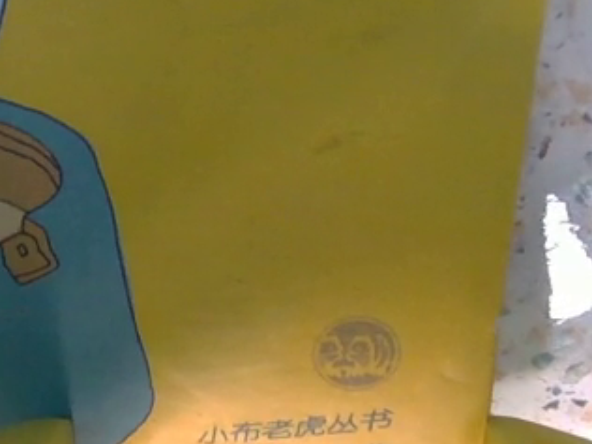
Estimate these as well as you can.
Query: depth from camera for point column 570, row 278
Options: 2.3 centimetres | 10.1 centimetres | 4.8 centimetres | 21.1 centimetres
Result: 10.1 centimetres
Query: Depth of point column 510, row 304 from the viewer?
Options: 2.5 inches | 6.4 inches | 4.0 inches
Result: 4.0 inches
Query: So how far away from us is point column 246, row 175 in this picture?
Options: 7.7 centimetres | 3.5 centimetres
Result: 7.7 centimetres
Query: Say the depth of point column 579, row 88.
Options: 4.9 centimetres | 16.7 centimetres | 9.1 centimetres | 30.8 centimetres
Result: 9.1 centimetres
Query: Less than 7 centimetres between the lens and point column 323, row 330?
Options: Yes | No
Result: No
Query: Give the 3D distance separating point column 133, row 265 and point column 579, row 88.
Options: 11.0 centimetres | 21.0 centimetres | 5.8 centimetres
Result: 5.8 centimetres
